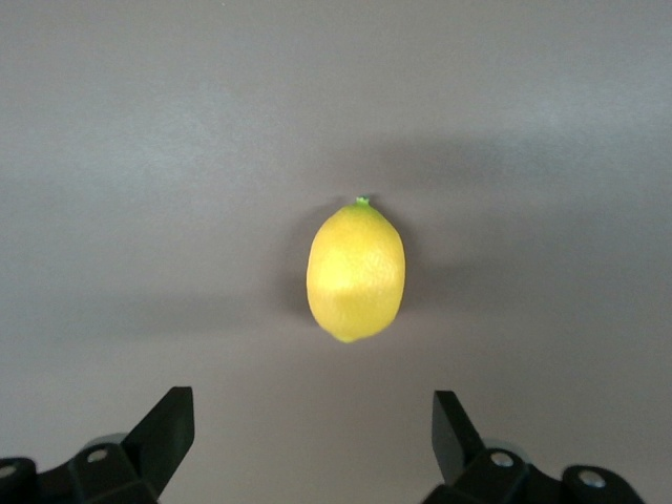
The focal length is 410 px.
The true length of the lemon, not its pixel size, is 9.1 cm.
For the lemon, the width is 6.1 cm.
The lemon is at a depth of 24.0 cm.
